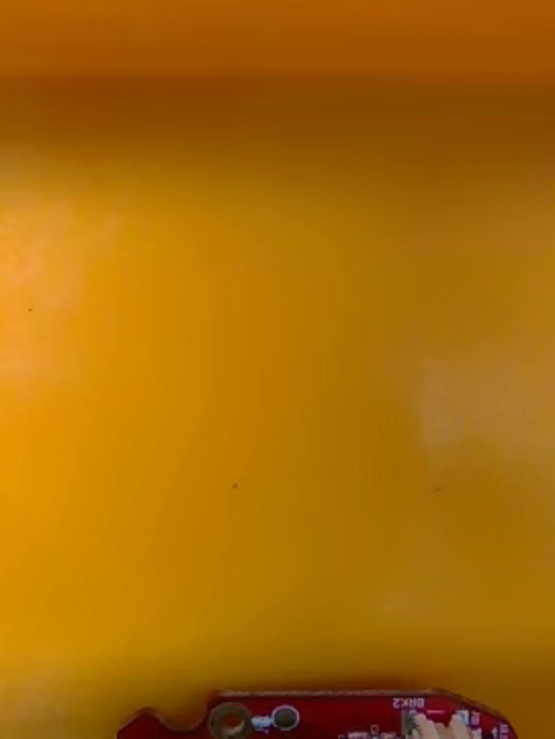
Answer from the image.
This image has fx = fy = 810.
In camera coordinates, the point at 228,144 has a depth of 9.6 centimeters.
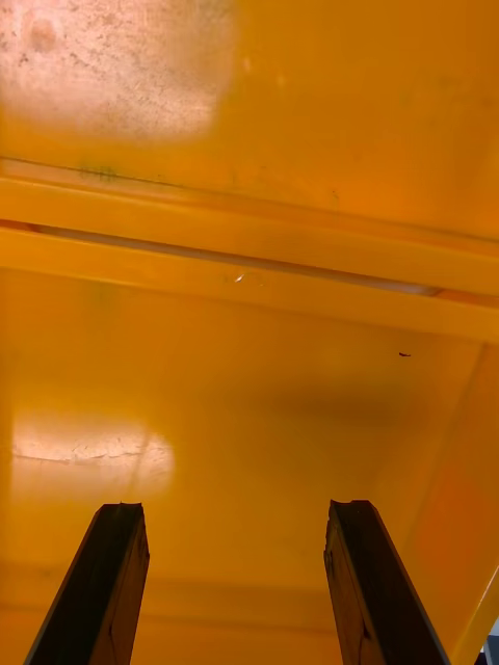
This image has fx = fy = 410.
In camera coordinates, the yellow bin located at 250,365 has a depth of 23.7 centimeters.
